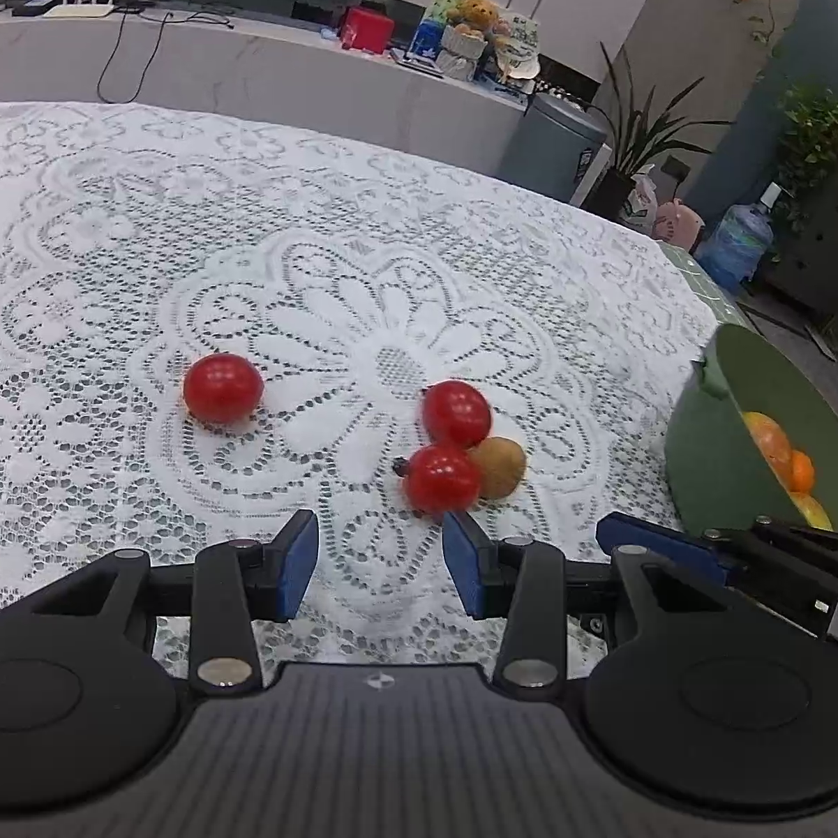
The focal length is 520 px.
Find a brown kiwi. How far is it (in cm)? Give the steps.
Position in the image: (499, 467)
Edges: (491, 437), (509, 495)
Size in the image = √((509 − 491)² + (495 − 437)²) = 61 px
Real size ≈ 2.7 cm
Distance = focal length × real size ÷ size in the image = 520 × 2.7 ÷ 61 = 23.0 cm
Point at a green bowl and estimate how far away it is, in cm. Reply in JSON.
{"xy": [726, 448], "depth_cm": 21.4}
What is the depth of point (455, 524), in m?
0.131
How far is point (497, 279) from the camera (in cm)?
37.0
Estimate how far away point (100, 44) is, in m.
1.015
